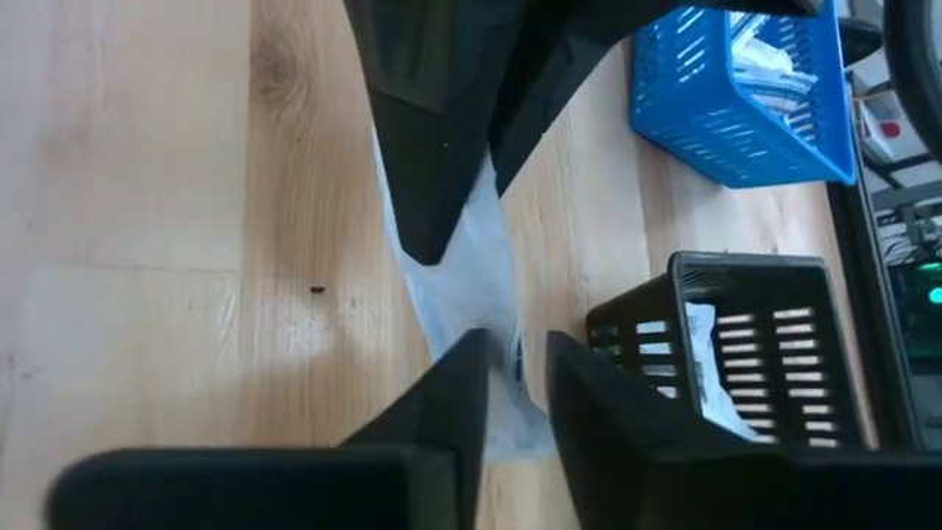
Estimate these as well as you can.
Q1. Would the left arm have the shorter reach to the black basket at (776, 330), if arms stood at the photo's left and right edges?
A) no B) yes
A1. A

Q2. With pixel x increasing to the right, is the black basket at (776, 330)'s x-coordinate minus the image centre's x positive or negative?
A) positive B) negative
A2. A

